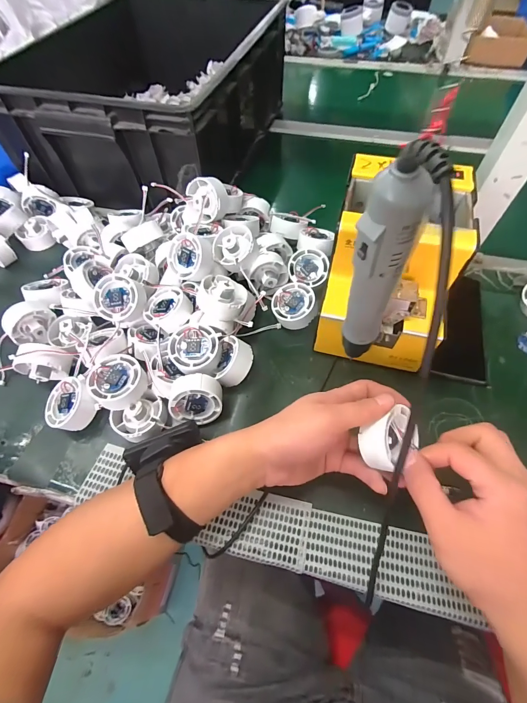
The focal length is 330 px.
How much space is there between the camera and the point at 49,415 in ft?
1.14

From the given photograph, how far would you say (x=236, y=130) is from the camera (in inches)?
21.35

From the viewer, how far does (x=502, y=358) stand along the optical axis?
0.40 m

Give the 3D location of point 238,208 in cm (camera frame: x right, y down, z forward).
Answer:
(-3.6, -20.7, 47.4)

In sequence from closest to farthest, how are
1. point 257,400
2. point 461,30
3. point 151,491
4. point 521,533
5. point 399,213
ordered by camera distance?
point 399,213, point 521,533, point 151,491, point 257,400, point 461,30

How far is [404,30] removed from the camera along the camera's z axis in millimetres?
926

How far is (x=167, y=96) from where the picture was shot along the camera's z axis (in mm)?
628

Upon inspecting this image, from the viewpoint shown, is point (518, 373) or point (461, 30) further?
point (461, 30)

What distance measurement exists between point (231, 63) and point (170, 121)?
0.14 m

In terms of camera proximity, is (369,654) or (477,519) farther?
(369,654)

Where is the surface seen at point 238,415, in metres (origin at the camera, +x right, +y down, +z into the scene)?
(-0.028, 0.073, 0.370)

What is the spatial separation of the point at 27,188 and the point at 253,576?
2.173ft

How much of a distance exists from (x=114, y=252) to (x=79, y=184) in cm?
18.4

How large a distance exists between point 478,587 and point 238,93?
669 millimetres

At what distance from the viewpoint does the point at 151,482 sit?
0.866ft

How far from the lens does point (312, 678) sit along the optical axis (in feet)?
1.22

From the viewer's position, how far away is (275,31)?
592mm

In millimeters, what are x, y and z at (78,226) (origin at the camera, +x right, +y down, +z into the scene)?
(-268, -181, 475)

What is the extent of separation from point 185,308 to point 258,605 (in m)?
0.36

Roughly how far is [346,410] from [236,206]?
1.135 ft

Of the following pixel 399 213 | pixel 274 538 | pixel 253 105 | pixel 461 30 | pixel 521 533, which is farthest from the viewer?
pixel 461 30

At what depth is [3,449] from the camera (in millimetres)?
352

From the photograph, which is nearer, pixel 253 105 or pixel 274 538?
pixel 274 538
